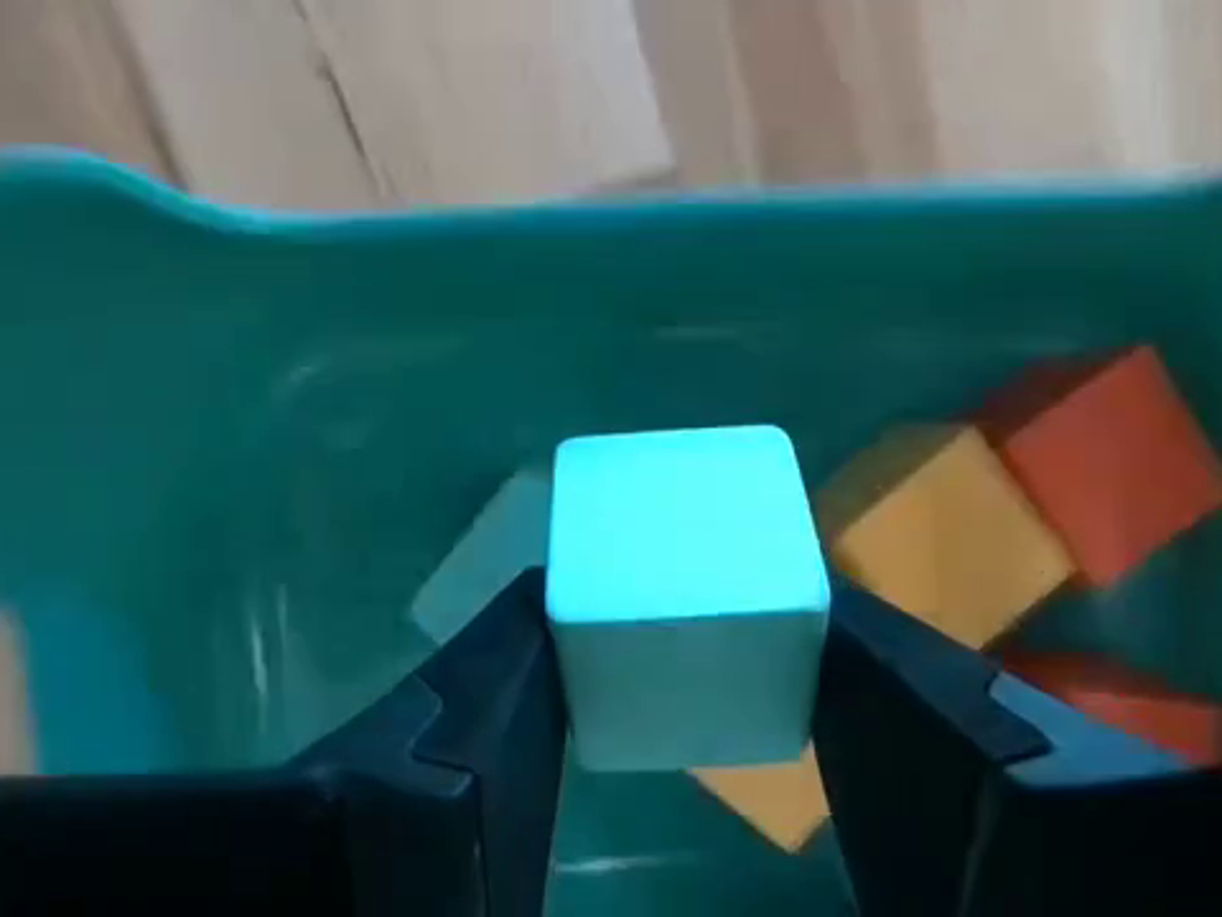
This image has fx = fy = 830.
Operator: How long is the teal cube at (688, 574) from one end to the other?
Robot: Roughly 41 mm.
Operator: How far back from the lens is the orange block at (1090, 429)?
Robot: Roughly 138 mm.
Operator: quick check: the pale block at (938, 536) or the teal cube at (688, 574) closer to cam?
Robot: The teal cube.
Operator: Width of the teal cube at (688, 574) please.
Robot: Roughly 29 mm.
Operator: What's the as-the-crow-flies distance from the pale block at (938, 536) to the teal cube at (688, 574)?
Robot: Roughly 69 mm.
